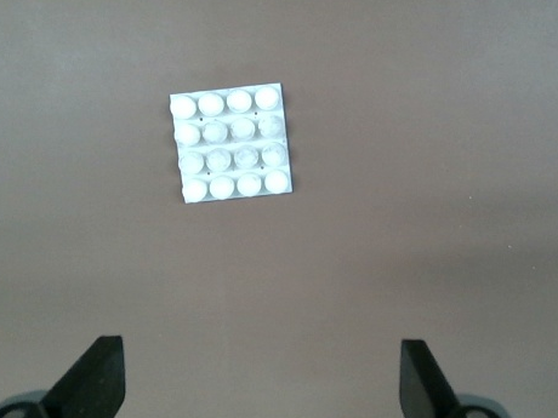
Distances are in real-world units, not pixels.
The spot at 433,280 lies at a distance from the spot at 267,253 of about 20.6 cm.
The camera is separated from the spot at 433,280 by 57.5 cm.
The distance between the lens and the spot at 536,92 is 52.2 cm.
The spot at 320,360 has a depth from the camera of 60.3 cm.
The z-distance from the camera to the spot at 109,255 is 58.4 cm.
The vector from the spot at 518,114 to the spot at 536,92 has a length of 3.2 cm.
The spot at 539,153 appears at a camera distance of 53.7 cm.
